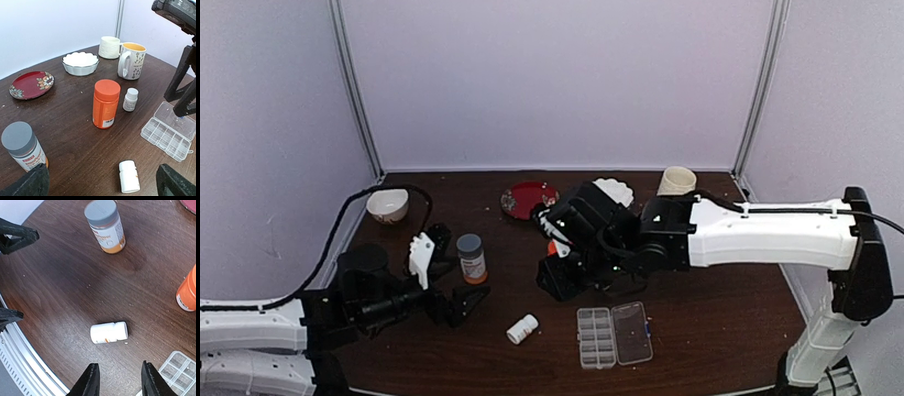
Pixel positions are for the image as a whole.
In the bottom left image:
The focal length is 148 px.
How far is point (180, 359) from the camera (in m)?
0.219
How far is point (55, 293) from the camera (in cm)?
30.4
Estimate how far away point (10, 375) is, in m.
0.269
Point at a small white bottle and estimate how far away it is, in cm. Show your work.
Pixel: (108, 332)
Edges: (107, 322), (110, 342)
Size in the image = √((110 − 107)² + (342 − 322)²) = 20 px
Physical size ≈ 3.3 cm
Distance = focal length × physical size / size in the image = 148 × 3.3 / 20 = 24.4 cm
